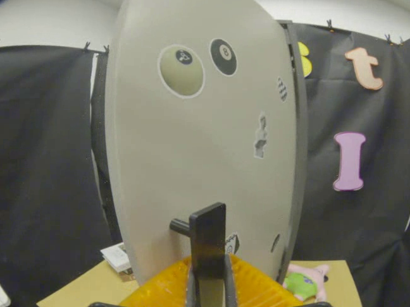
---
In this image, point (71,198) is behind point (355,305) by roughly 57 centimeters.
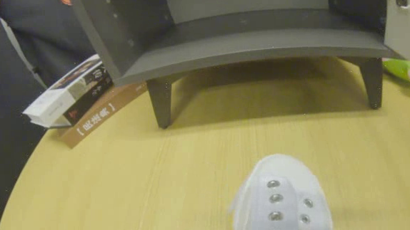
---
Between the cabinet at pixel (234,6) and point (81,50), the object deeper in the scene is point (81,50).
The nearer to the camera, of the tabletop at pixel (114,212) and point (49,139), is the tabletop at pixel (114,212).
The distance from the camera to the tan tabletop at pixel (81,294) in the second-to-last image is 48 centimeters.
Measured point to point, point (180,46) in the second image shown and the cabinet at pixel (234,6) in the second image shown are 19 centimeters apart.
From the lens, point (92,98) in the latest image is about 42 centimeters away.
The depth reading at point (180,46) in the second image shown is 29 centimeters.
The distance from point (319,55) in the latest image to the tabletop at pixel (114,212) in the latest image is 30 centimeters.
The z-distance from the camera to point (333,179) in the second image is 20 centimeters.
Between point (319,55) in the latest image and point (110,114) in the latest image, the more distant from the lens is point (110,114) in the latest image.
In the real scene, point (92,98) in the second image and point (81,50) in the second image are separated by 33 centimeters, point to point.
